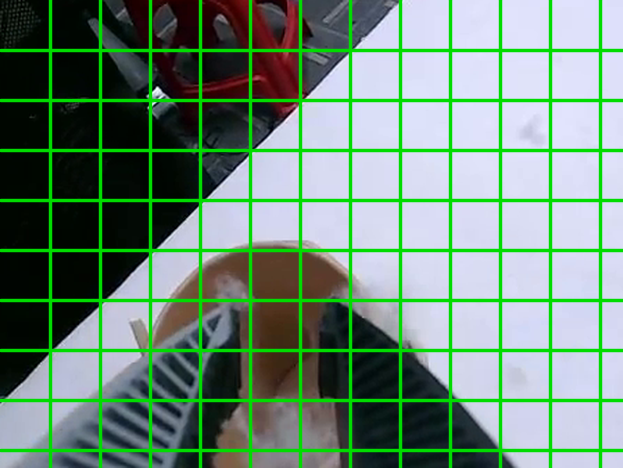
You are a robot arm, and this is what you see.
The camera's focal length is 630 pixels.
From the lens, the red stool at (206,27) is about 59.5 in away.
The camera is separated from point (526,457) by 12.4 in.
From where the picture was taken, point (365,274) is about 15.4 in away.
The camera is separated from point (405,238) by 15.6 in.
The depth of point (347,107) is 18.4 in.
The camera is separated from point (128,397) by 4.0 in.
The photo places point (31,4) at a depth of 18.9 in.
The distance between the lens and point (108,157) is 26.7 in.
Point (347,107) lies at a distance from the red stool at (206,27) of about 45.7 in.
